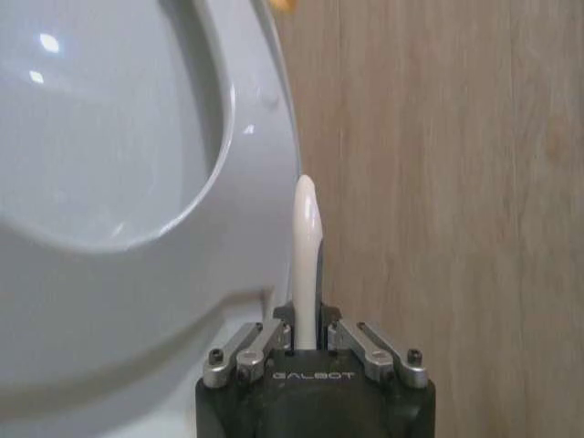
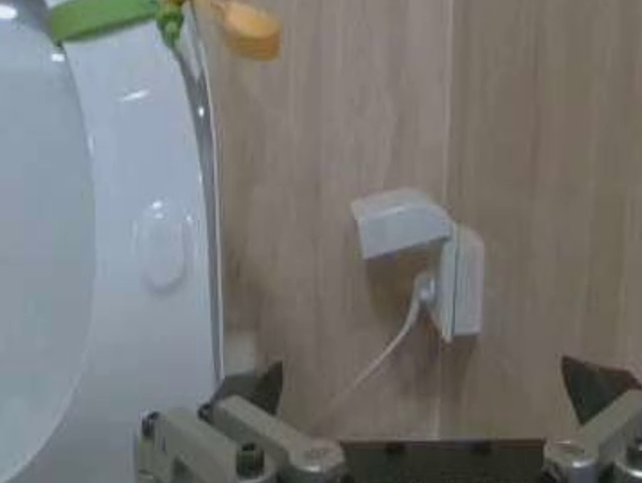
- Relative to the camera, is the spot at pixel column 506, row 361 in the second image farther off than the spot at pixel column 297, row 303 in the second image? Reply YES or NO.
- NO
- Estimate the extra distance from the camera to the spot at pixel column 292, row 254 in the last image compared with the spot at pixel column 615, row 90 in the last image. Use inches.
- about 16.6 inches
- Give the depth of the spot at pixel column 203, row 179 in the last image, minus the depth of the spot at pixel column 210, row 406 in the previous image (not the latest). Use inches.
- 13.5 inches
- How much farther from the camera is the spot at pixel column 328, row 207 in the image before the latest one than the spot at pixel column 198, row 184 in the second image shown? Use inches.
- 8.5 inches
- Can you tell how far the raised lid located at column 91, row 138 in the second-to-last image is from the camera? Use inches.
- about 10.3 inches
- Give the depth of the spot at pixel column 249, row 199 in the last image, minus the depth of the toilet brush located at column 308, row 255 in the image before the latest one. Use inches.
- 25.9 inches
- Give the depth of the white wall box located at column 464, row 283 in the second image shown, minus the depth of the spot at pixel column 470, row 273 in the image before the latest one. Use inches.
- 8.6 inches
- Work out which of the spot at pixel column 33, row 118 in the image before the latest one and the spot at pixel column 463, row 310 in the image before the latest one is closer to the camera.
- the spot at pixel column 33, row 118 in the image before the latest one
